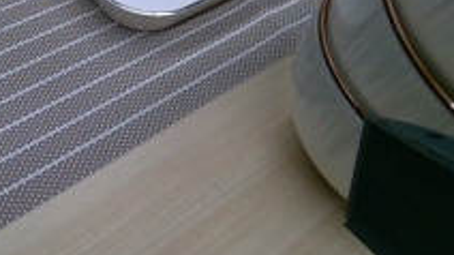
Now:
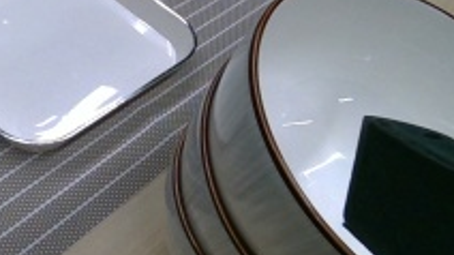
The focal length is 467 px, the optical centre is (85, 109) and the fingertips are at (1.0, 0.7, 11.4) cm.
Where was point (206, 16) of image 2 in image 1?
out of view
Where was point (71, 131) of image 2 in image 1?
[180, 9]
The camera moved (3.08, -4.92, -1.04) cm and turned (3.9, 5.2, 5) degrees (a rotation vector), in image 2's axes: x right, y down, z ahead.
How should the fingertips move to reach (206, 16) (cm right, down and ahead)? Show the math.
Match in image 1: out of view, so can't triangulate
Estimated depth ≈ 34.7 cm
Right of the camera = (x − centre x) × depth ÷ focal length = (206 − 85) × 34.7 ÷ 467 = 9.0 cm
Down from the camera = (y − centre y) × depth ÷ focal length = (16 − 109) × 34.7 ÷ 467 = -6.9 cm
From the fingertips = (right, down, depth) − fingertips = (9.0, -6.9, 34.7) − (1.0, 0.7, 11.4) = (8.0, -7.6, 23.3) cm
Between the fingers? no
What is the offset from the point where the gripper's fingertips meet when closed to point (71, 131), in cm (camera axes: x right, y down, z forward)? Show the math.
Match in image 1: (180, 9)
Lens distortion: small
With the camera's turn undone = (180, 9) rotated by (-3.9, -5.2, -5) degrees = (128, 37)
Disparity in y = 37 − 131 = -94 px
Pixels from centre = 37 − 109 = -72 px
Depth = (focal length × move down − pixels from centre × move ahead) ÷ disparity = (467 × (-4.92) − (-72) × (-1.04)) ÷ (-94) = (-2297.64 − 74.88) ÷ (-94) = -2372.52 ÷ (-94) = 25.2 cm
Right of the camera = (x − centre x) × depth ÷ focal length = (71 − 85) × 25.2 ÷ 467 = -0.8 cm
Down from the camera = (y − centre y) × depth ÷ focal length = (131 − 109) × 25.2 ÷ 467 = 1.2 cm
From the fingertips = (right, down, depth) − fingertips = (-0.8, 1.2, 25.2) − (1.0, 0.7, 11.4) = (-1.8, 0.5, 13.8) cm
Between the fingers? no
